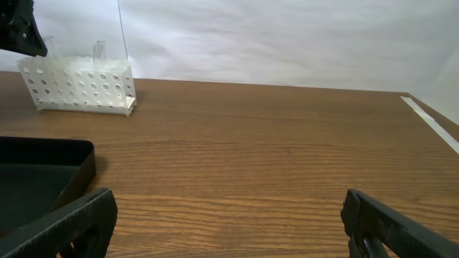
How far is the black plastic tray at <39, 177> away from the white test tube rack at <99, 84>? 18.3 cm
